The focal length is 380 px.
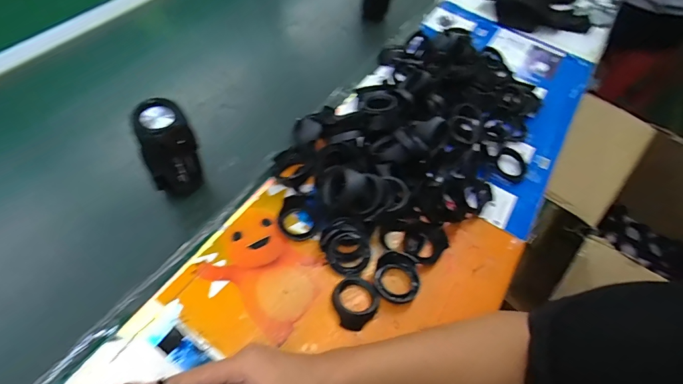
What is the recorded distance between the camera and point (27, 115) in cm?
80.7

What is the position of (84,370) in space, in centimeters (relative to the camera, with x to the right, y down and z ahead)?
(-28.5, 19.8, 41.9)

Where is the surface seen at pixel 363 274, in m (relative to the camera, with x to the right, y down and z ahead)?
(0.030, 0.112, 0.514)

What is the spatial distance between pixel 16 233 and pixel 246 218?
58.1cm

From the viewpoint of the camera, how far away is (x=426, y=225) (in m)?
0.55

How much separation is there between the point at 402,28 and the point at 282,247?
1.945ft

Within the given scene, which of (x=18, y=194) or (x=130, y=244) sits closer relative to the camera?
(x=18, y=194)

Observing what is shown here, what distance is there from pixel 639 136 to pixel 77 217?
133.1 cm

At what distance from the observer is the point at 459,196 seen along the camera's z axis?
1.891 ft

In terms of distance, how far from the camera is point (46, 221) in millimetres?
823

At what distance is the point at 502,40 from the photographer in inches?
33.86

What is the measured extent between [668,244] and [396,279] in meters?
0.90

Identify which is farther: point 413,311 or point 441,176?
point 441,176

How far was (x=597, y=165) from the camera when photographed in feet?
3.48

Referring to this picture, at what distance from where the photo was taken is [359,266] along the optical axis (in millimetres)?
512

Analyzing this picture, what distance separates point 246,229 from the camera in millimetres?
537

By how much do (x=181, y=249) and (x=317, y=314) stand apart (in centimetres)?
20.5

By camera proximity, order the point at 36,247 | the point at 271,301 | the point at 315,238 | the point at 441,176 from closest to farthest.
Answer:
1. the point at 271,301
2. the point at 315,238
3. the point at 441,176
4. the point at 36,247

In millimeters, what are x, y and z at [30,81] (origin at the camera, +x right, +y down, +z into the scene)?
(-660, -235, 803)

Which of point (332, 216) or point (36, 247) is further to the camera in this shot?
point (36, 247)

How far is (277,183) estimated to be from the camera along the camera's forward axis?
579 millimetres

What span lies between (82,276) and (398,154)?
0.76m

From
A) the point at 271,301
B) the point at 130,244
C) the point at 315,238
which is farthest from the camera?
the point at 130,244
